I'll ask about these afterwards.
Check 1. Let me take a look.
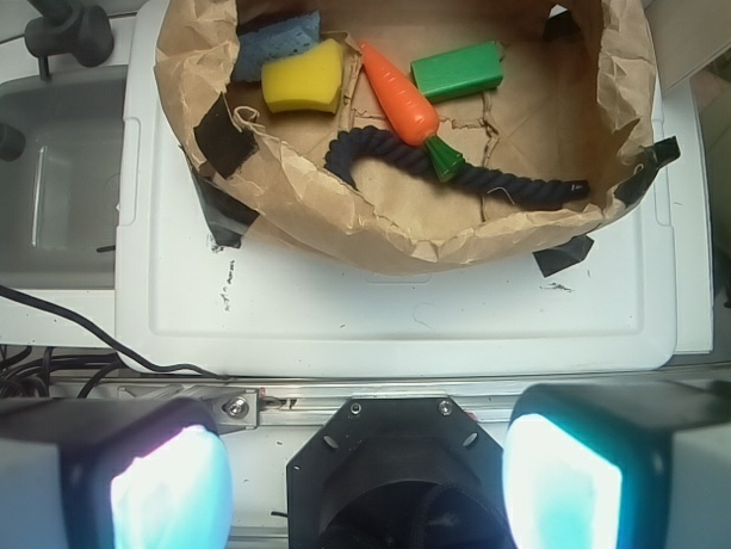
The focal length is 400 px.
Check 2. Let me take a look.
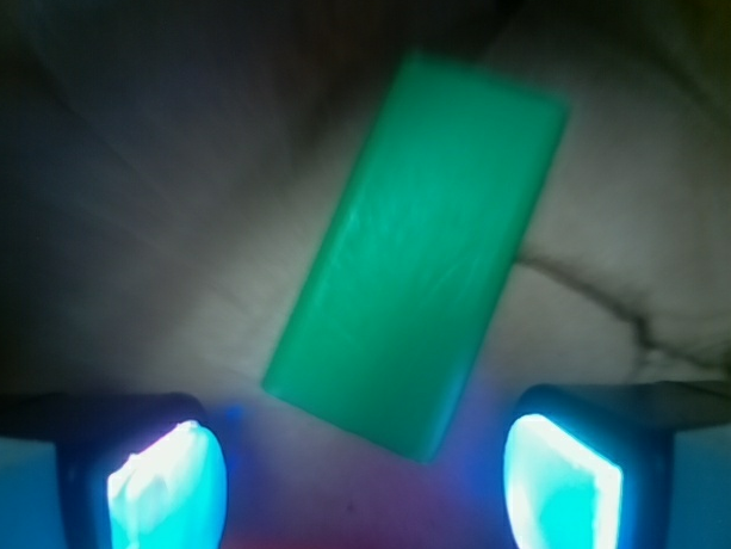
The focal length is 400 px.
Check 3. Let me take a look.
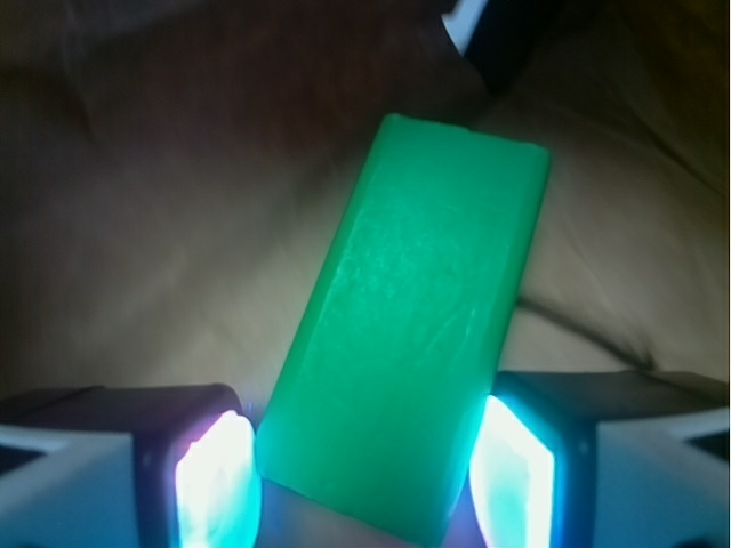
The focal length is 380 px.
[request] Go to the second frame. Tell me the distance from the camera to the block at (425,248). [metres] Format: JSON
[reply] {"answer_m": 0.086}
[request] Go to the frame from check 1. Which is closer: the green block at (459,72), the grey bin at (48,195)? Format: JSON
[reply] {"answer": "green block"}
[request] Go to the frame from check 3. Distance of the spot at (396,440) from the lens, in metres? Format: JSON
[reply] {"answer_m": 0.076}
